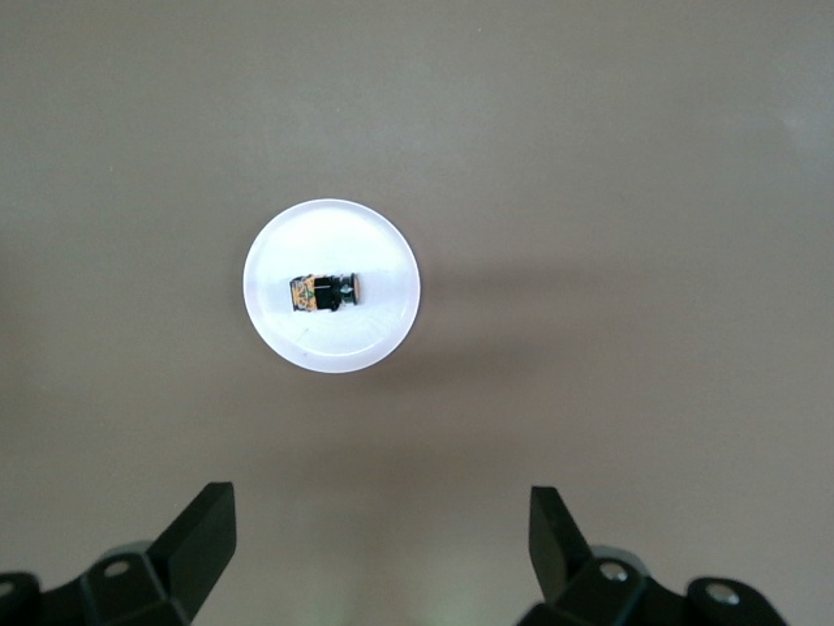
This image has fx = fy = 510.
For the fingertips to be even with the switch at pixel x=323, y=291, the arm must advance 0.364 m.
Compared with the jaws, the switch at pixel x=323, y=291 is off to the left.
